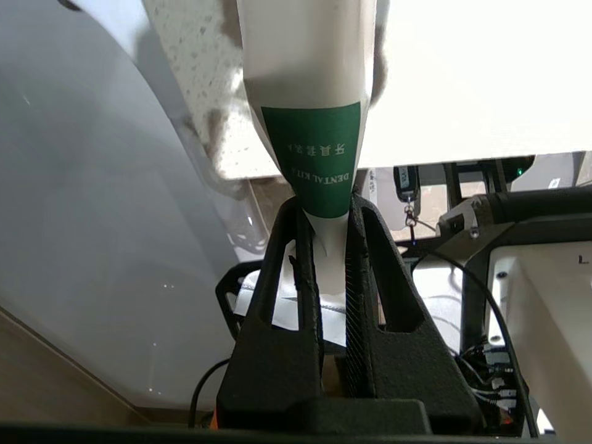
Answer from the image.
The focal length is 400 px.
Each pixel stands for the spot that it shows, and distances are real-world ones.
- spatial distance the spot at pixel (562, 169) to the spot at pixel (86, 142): 120.8 centimeters
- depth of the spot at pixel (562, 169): 101.7 centimeters
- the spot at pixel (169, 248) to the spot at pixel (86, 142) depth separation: 27.6 centimeters
